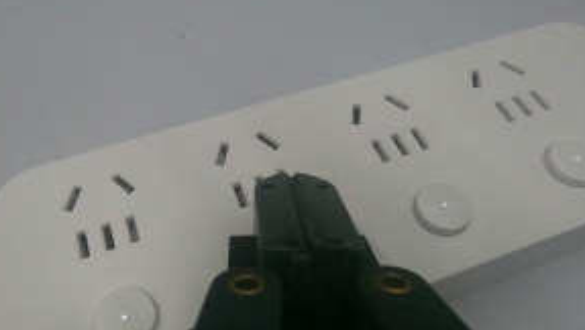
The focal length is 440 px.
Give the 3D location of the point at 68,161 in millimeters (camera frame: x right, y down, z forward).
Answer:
(-63, -1, 118)

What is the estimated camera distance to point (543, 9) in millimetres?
218

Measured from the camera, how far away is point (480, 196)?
0.12 m

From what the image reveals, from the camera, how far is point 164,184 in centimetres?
11.7

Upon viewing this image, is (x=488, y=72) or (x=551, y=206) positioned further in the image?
(x=488, y=72)

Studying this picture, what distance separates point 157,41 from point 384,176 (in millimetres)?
123

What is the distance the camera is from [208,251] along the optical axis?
0.11 m

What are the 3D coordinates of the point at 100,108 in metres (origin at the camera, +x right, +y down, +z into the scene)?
(-0.076, -0.022, 0.170)

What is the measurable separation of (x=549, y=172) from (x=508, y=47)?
48 mm

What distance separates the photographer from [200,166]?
0.12m

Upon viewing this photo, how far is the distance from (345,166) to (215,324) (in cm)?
7.3

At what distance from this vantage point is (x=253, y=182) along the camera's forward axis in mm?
119

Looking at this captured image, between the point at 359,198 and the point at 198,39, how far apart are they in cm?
11.5

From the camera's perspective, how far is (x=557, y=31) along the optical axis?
0.16 m

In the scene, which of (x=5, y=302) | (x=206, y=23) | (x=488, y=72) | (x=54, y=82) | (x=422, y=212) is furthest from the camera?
(x=206, y=23)

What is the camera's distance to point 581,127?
0.14m

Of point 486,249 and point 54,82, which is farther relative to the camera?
point 54,82

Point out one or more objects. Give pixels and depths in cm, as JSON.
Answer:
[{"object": "white power strip", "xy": [321, 163], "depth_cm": 12.4}, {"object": "round switch buttons", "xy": [443, 208], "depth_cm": 11.8}]
